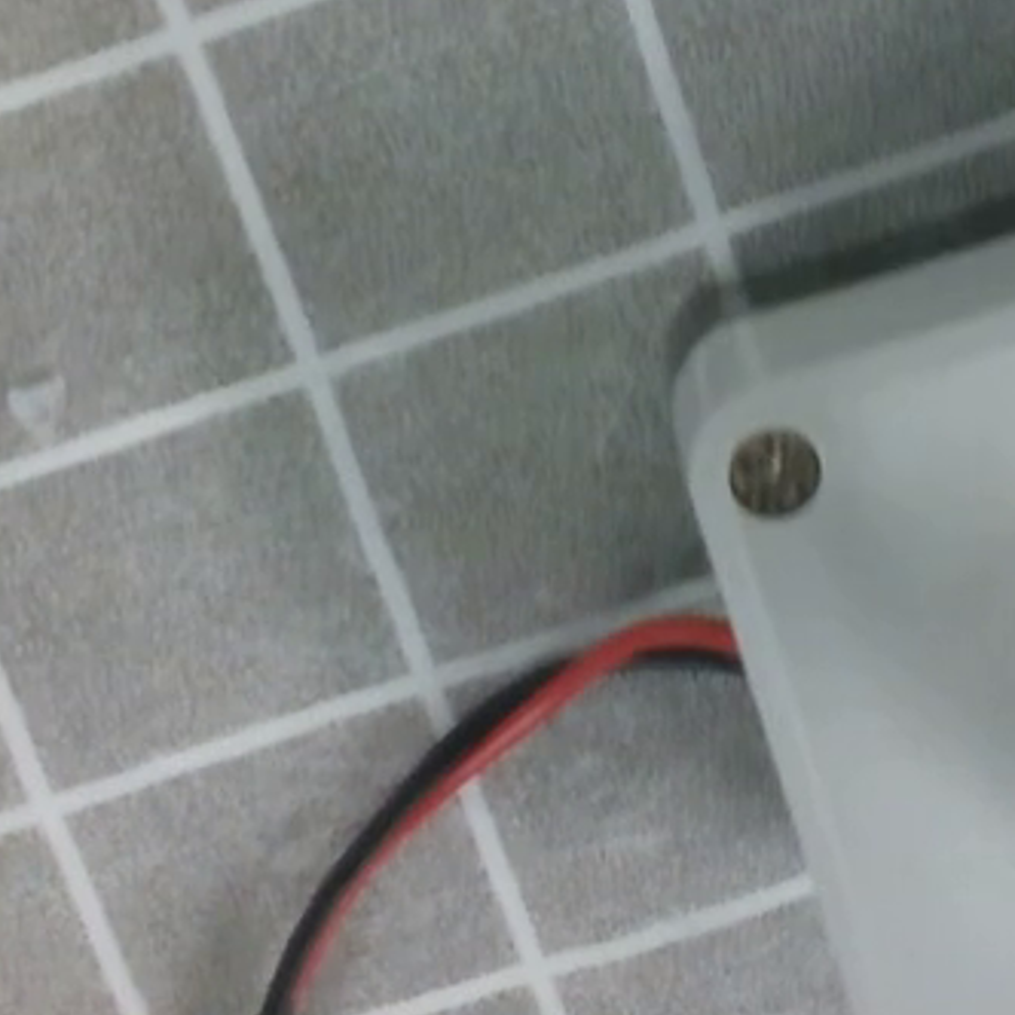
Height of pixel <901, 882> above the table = 6.5 centimetres
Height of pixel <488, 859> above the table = 0.0 centimetres
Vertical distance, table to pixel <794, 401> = 6.4 centimetres
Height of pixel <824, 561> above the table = 6.5 centimetres
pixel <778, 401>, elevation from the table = 6.4 centimetres
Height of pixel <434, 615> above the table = 0.0 centimetres
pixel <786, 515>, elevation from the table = 6.5 centimetres
